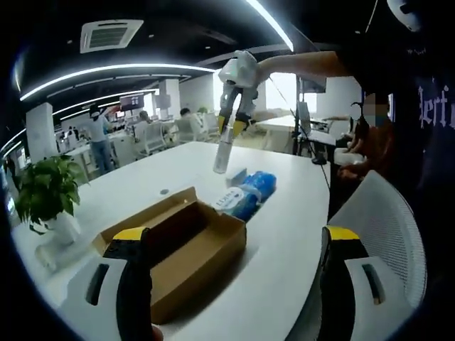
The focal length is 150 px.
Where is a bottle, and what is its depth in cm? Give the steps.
Position in the image: (225, 145)
Edge pixels: (218, 172), (229, 127)
Span in the image = √((229 − 218)² + (172 − 127)²) = 46 px
Actual span ≈ 11.6 cm
Depth = focal length × actual span ÷ span in the image = 150 × 11.6 ÷ 46 = 37.8 cm
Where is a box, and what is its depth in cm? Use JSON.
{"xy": [200, 241], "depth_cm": 35.1}
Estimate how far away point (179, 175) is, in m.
0.72
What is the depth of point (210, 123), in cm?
342.0
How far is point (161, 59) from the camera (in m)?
3.66
